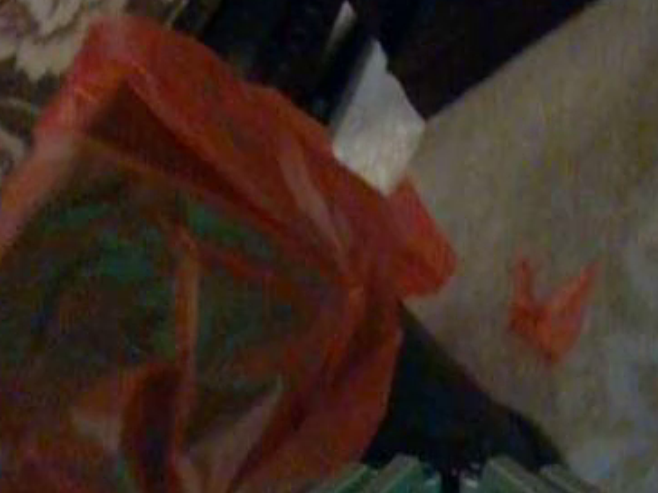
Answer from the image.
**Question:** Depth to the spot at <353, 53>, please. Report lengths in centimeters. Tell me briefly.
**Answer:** The spot at <353, 53> appears at a camera distance of 123.2 cm.

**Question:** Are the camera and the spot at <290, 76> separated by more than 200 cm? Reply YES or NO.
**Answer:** NO

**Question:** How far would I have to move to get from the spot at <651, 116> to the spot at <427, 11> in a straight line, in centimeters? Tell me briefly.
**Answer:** Straight-line distance, the spot at <651, 116> to the spot at <427, 11>: 30.4 cm.

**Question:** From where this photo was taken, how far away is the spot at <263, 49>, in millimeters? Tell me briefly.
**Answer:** The range from the camera to the spot at <263, 49> is 1067 mm.

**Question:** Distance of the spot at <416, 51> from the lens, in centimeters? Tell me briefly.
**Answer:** From the lens, the spot at <416, 51> is about 68.4 cm away.

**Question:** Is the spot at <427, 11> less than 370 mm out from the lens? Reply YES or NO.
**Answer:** NO

